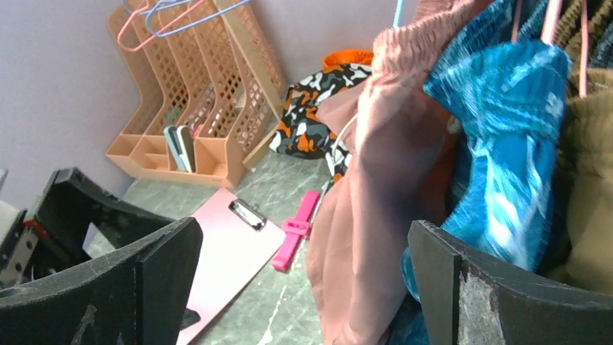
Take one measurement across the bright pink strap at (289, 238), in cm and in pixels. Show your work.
Actual size ≈ 16.0 cm
Edge pixels: (274, 267), (315, 191)
Size in pixels = √((315 − 274)² + (267 − 191)²) = 86 px
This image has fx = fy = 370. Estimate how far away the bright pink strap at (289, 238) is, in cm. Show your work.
Depth = focal length × actual size ÷ size in pixels = 370 × 16.0 ÷ 86 = 68.8 cm
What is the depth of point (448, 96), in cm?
21.2
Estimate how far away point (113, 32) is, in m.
0.85
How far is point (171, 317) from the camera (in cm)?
11.8
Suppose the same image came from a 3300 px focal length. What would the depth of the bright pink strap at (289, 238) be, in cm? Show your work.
Depth = focal length × actual size ÷ size in pixels = 3300 × 16.0 ÷ 86 = 614.0 cm
